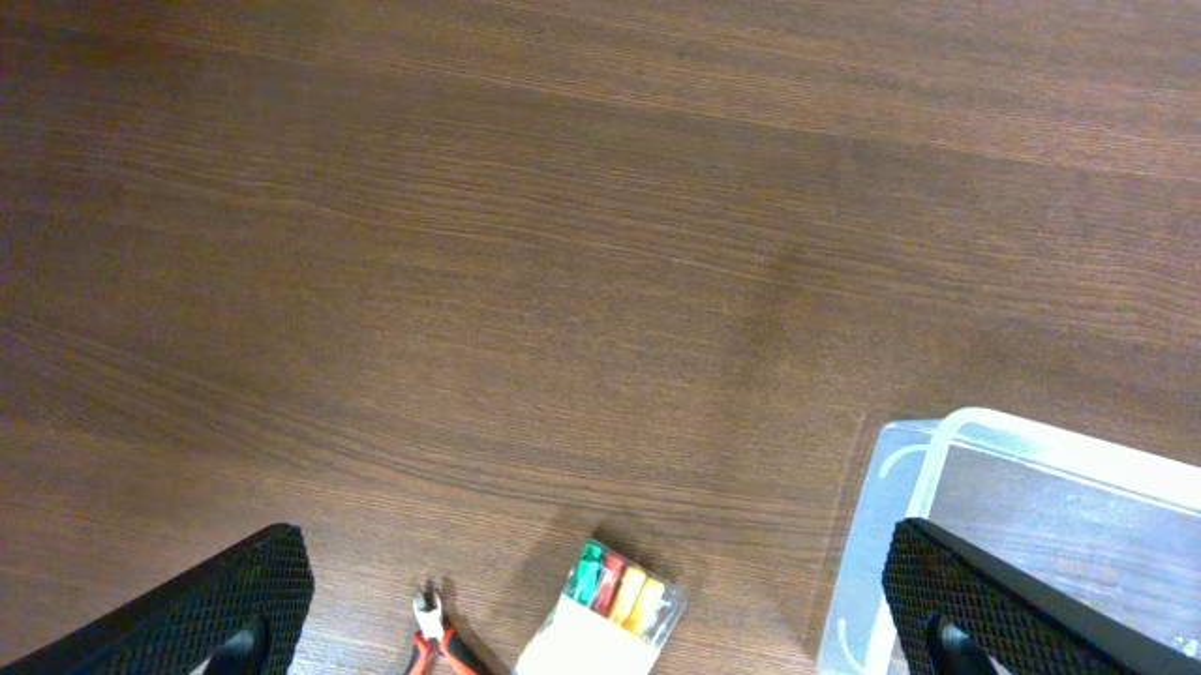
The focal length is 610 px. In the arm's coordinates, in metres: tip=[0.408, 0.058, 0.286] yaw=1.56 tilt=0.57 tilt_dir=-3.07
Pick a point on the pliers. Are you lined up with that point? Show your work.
Pliers: at (436, 638)
Going straight down, the gripper lands at: (624, 444)
Offset right in the picture ≈ -0.115 m
Offset up in the picture ≈ -0.120 m
Picture right, in the arm's axes = (cos(yaw), sin(yaw)) = (cos(1.56), sin(1.56)) = (0.011, 1.000)
Picture up, in the arm's axes = (-sin(yaw), cos(yaw)) = (-1.000, 0.011)
Move = offset right × picture right + offset up × picture up = -0.115 × (0.011, 1.000) + (-0.120) × (-1.000, 0.011) = (0.119, -0.116) m
New position = tip + move = (0.408, 0.058) + (0.119, -0.116) = (0.527, -0.058) m
Length of the move = √(0.119² + (-0.116)²) = 0.166 m
Lined up (within 0.02 m)? 0.166 ≥ 0.02, so no
